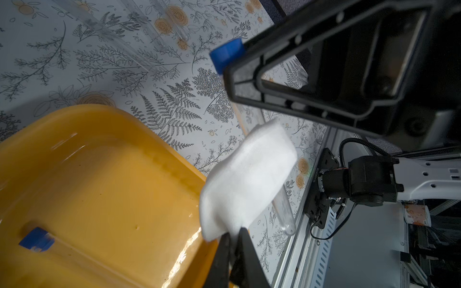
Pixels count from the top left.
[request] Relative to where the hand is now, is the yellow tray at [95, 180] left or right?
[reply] left
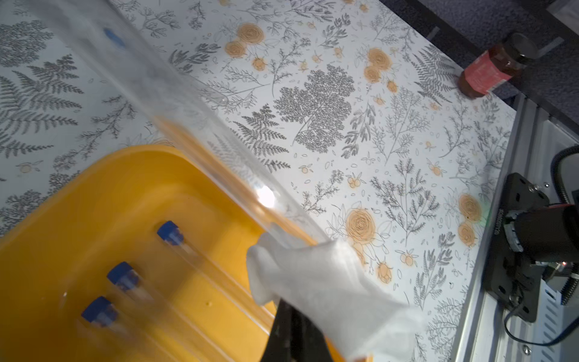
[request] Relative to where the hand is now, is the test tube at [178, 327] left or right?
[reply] left
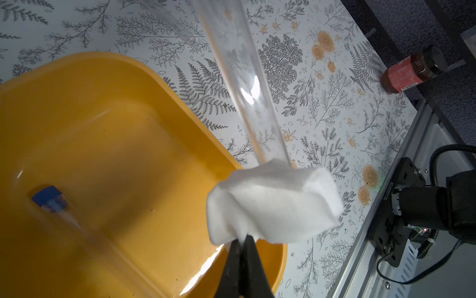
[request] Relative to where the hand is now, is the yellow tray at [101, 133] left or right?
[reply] left
